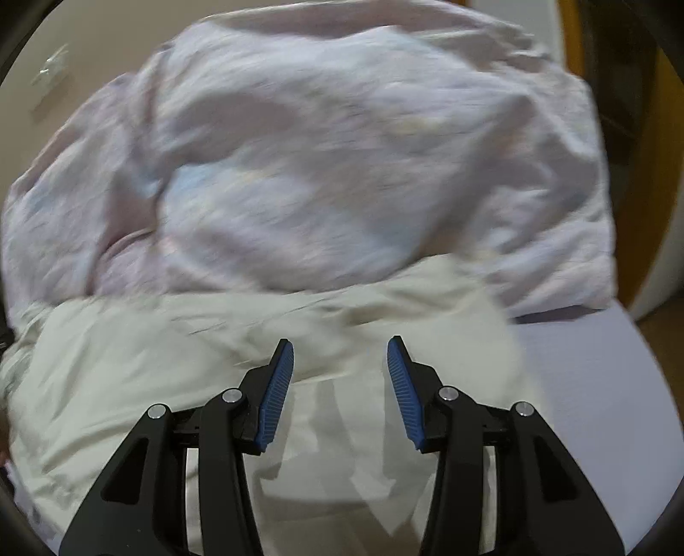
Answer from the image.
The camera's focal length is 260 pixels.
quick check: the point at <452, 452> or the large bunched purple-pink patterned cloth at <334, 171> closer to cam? the point at <452, 452>
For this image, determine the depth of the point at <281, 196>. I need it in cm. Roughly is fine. 21 cm
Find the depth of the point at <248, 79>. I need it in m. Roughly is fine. 0.16 m
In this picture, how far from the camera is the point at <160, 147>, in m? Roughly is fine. 0.21 m
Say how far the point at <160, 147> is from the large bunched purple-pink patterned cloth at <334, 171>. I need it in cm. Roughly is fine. 20 cm
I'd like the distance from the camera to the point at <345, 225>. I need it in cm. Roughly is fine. 21 cm
